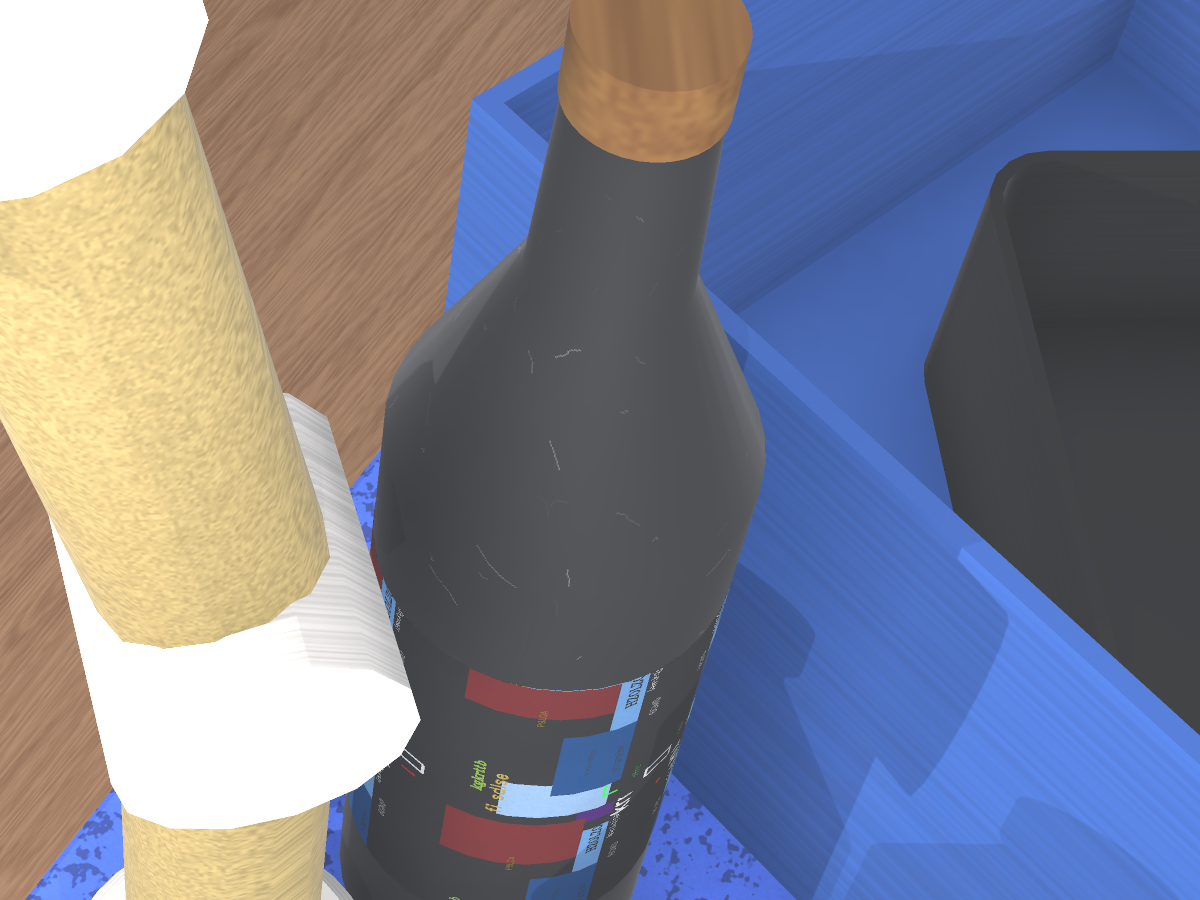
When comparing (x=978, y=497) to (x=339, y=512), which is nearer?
(x=339, y=512)

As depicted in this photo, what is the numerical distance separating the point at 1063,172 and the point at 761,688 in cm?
18.8

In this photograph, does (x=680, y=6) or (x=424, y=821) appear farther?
(x=424, y=821)

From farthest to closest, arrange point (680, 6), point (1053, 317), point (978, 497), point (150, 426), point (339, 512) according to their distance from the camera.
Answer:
point (1053, 317) > point (978, 497) > point (339, 512) > point (680, 6) > point (150, 426)

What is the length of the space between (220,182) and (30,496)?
25.8cm

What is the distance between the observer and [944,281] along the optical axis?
31.24 inches

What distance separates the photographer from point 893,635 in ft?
1.87

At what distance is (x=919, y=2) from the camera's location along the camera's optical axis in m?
0.71

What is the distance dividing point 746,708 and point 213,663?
22.5cm

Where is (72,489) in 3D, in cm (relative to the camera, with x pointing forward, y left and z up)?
(40.1, 8.1, -0.6)

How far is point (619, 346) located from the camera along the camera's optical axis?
0.47m

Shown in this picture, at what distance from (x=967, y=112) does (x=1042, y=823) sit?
11.69 inches

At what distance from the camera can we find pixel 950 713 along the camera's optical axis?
56.9 cm

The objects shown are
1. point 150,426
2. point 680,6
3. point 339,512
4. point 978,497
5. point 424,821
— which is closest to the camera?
point 150,426

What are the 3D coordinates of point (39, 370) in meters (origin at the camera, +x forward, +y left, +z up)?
(0.370, 0.079, 0.011)

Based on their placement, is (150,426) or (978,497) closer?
(150,426)

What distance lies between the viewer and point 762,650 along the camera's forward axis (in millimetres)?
617

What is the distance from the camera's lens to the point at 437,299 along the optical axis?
5.225ft

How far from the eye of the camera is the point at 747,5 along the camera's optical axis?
640mm

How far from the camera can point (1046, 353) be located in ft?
2.55

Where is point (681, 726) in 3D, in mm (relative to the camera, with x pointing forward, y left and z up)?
(577, -18, -61)

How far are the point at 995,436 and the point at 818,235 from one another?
10.3 cm

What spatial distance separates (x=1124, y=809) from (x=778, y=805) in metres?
0.13
